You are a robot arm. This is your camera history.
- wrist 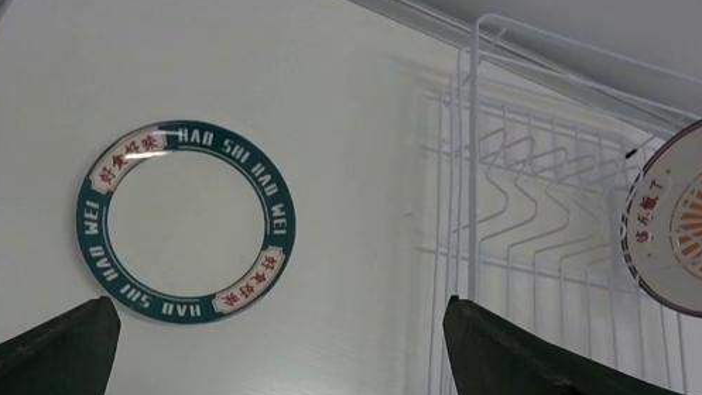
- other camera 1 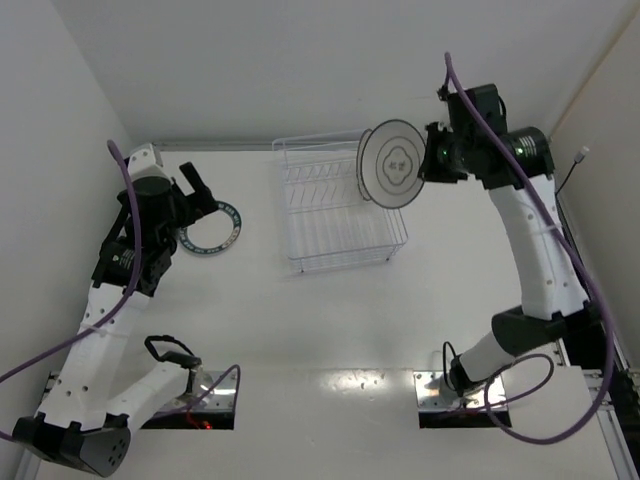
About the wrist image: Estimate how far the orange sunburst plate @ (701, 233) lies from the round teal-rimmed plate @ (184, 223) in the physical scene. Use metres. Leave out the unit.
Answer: 0.471
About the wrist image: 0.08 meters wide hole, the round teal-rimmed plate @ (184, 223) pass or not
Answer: no
